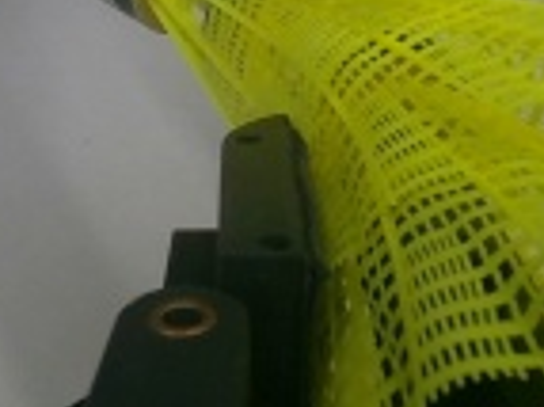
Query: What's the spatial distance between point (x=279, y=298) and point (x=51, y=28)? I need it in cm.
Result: The Euclidean distance from point (x=279, y=298) to point (x=51, y=28) measures 17.8 cm.
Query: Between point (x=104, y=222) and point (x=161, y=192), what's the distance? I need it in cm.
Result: Point (x=104, y=222) and point (x=161, y=192) are 1.6 cm apart.
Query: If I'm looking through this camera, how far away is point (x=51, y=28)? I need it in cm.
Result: From the viewpoint of this photo, point (x=51, y=28) is 23.2 cm away.
